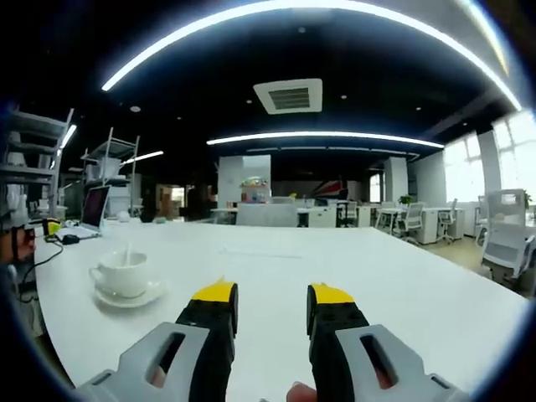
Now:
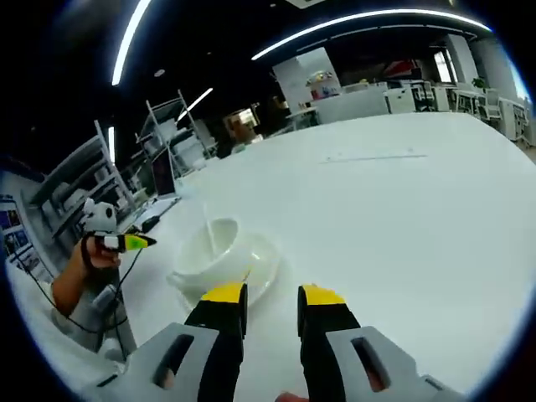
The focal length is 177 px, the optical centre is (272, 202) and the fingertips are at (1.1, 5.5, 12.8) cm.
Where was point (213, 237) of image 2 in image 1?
[129, 259]
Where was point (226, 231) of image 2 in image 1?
[138, 259]
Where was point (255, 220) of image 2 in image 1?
[159, 273]
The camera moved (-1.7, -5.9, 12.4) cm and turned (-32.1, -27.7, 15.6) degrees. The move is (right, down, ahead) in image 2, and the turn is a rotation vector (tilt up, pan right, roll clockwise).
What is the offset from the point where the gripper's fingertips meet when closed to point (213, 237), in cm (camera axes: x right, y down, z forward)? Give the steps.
In image 1: (129, 259)
Lens distortion: too large to triangulate
Estimated depth ≈ 23.0 cm
Right of the camera ≈ -8.1 cm
Down from the camera ≈ 4.8 cm
From the fingertips = (right, down, depth) - fingertips = (-8.1, 4.8, 23.0) - (1.1, 5.5, 12.8) = (-9.2, -0.7, 10.2) cm
If I closed now, would that point be between the fingertips? no
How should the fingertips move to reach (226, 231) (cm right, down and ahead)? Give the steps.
In image 1: (138, 259)
Lens distortion: too large to triangulate
Estimated depth ≈ 22.6 cm
Right of the camera ≈ -6.0 cm
Down from the camera ≈ 3.9 cm
From the fingertips = (right, down, depth) - fingertips = (-6.0, 3.9, 22.6) - (1.1, 5.5, 12.8) = (-7.1, -1.6, 9.8) cm
If I closed now, would that point be between the fingertips? no
